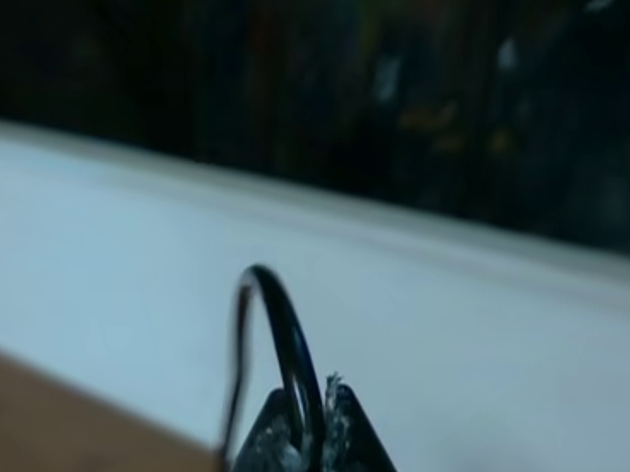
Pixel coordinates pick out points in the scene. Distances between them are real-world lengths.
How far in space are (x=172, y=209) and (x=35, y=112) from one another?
1.432 ft

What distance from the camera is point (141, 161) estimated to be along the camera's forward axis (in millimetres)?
714

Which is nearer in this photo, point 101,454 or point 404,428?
point 404,428

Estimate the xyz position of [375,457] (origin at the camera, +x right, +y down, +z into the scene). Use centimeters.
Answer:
(0.8, 2.8, 6.9)

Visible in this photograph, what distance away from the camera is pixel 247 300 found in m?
0.633

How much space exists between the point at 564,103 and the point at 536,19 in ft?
0.312

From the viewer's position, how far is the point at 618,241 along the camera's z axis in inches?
25.11

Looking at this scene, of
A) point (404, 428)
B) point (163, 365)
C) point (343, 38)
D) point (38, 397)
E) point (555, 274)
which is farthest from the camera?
point (38, 397)

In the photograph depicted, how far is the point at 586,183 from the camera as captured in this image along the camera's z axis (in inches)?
24.98

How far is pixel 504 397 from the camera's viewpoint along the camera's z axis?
54.4 centimetres

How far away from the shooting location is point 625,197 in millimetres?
622

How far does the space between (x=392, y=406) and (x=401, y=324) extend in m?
0.100

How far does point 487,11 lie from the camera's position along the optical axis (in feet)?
2.045

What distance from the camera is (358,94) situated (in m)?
0.705

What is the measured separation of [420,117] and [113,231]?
41.1cm

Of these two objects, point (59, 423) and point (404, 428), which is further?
point (59, 423)

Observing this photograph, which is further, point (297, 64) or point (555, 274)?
point (297, 64)

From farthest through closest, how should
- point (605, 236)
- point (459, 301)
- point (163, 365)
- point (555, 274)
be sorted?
point (163, 365) → point (605, 236) → point (459, 301) → point (555, 274)

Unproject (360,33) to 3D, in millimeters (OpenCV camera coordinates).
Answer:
(55, -246, 682)

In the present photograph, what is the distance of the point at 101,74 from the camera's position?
33.34 inches

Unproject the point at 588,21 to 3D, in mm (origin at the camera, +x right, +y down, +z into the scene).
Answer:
(285, -225, 590)

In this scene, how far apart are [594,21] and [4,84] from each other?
887 millimetres

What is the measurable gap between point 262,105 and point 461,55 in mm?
266
